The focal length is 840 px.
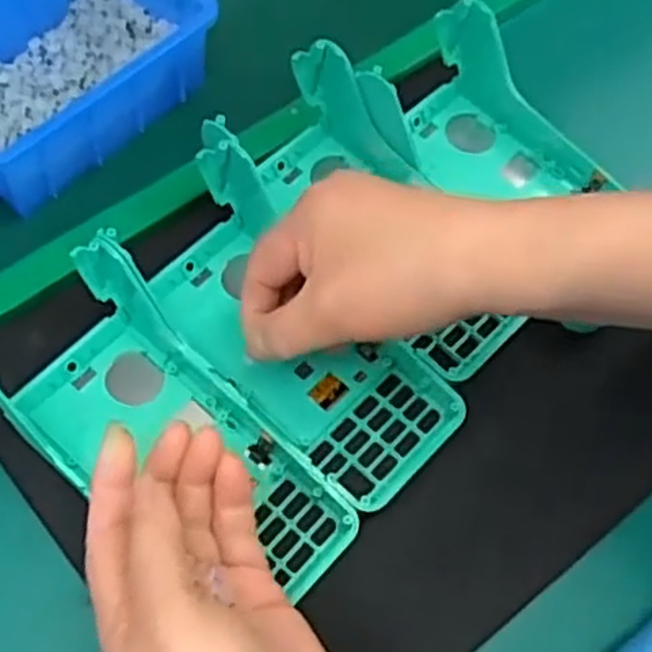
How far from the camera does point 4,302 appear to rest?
0.40 m

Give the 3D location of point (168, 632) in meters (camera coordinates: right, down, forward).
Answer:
(-0.049, 0.096, 0.254)

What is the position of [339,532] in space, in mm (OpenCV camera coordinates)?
(6, 88, 353)

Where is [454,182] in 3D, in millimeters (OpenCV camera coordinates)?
(68, -76, 459)

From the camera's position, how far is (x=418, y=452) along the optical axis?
1.250 feet

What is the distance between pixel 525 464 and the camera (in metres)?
0.41

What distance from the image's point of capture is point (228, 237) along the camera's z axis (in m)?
0.42

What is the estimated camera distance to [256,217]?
1.387ft

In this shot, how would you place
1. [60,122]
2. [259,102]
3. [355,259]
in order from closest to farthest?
[355,259] → [60,122] → [259,102]

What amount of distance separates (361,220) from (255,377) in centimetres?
10.2

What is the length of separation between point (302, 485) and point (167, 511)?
10.1 centimetres

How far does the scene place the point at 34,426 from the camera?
36.2 centimetres

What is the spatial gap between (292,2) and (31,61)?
169 millimetres

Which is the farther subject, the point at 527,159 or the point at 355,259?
the point at 527,159

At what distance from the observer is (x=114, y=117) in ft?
1.36

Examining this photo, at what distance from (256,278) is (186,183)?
10.1cm

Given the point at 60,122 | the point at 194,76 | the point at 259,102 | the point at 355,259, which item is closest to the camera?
the point at 355,259

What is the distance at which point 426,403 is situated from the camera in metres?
0.40

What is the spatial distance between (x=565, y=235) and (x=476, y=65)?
188 mm

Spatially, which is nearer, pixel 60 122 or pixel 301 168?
pixel 60 122

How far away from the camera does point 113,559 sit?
0.957 ft

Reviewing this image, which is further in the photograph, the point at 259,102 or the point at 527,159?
the point at 259,102

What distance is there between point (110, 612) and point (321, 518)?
0.12 m
